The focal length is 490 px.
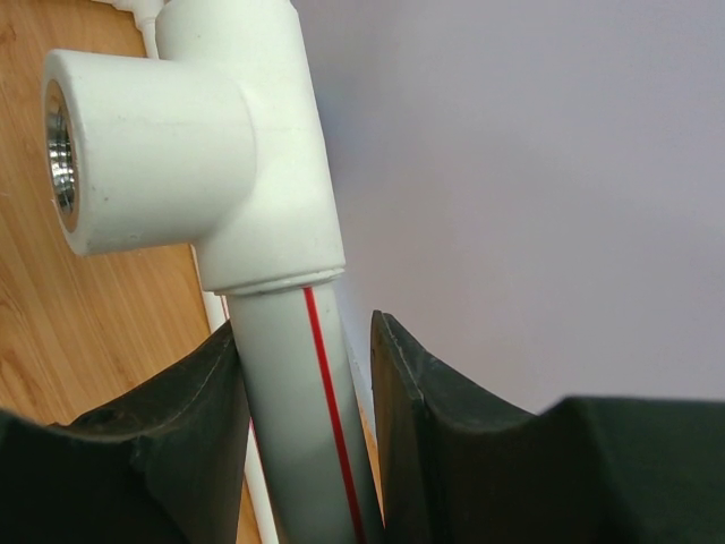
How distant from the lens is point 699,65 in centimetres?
36.1

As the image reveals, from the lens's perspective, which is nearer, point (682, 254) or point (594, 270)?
point (682, 254)

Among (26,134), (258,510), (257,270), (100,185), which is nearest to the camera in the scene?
(100,185)

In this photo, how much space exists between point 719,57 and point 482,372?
0.35m

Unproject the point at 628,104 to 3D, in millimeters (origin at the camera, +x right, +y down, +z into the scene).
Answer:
(203, -129, 393)

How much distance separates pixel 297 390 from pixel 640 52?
39.8cm

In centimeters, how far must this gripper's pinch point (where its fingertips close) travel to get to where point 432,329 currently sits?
44.5

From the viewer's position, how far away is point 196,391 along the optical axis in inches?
3.32

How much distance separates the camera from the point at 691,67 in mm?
365

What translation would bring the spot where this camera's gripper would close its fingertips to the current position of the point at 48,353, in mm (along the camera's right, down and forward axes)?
(-250, 53, 244)

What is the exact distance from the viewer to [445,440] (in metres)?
0.06

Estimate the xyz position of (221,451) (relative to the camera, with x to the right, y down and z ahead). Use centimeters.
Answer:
(-2.7, 3.4, 9.0)

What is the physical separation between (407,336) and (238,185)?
5.6 cm

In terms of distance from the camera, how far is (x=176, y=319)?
483 mm

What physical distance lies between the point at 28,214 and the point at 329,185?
405 millimetres

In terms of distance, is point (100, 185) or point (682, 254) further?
point (682, 254)

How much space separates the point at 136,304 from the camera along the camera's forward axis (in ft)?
1.49

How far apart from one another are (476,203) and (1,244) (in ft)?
1.42

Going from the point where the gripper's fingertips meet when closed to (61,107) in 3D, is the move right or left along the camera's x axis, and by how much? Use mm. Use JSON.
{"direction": "left", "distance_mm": 32}

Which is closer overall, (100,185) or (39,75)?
(100,185)

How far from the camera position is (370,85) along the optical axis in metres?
0.52

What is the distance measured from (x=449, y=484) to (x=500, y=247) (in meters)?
0.45

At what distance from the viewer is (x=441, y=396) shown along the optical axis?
3.38 inches

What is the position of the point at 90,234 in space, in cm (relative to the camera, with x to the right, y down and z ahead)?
(-4.7, -0.7, 7.9)

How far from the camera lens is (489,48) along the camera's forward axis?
17.16 inches

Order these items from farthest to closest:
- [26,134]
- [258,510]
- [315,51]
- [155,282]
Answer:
[315,51] > [258,510] > [155,282] > [26,134]

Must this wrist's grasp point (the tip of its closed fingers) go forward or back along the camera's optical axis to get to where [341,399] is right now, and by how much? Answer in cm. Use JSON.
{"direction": "back", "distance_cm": 4.3}
